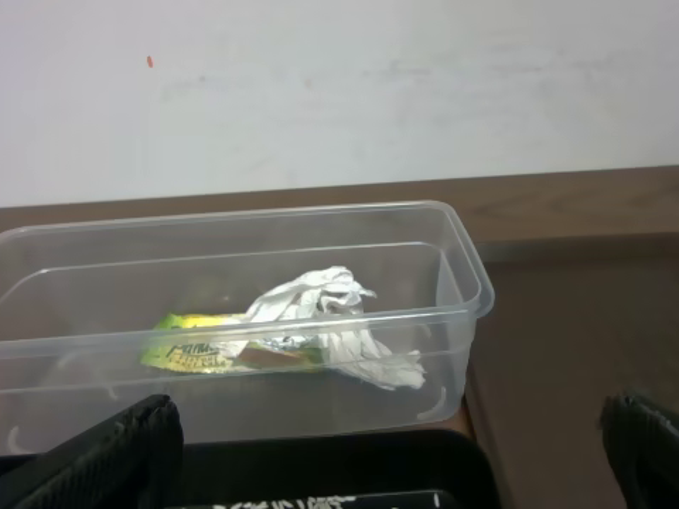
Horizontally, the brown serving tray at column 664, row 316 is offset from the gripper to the right.
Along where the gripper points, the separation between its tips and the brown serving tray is 24.5 centimeters.
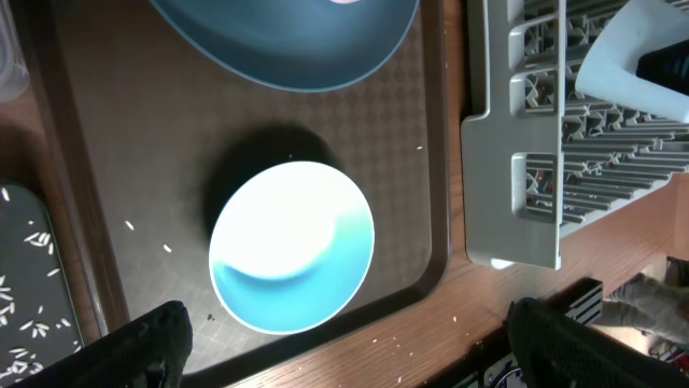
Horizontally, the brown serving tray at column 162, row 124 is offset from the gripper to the left.
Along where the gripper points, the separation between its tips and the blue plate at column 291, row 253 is 16.4 centimeters.
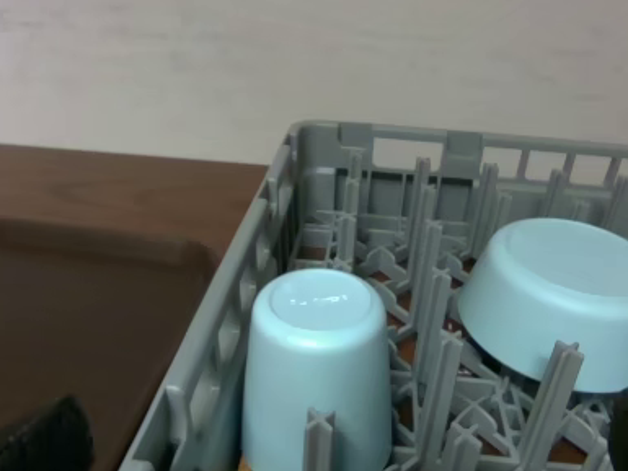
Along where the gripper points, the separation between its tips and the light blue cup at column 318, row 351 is 9.9 centimeters.
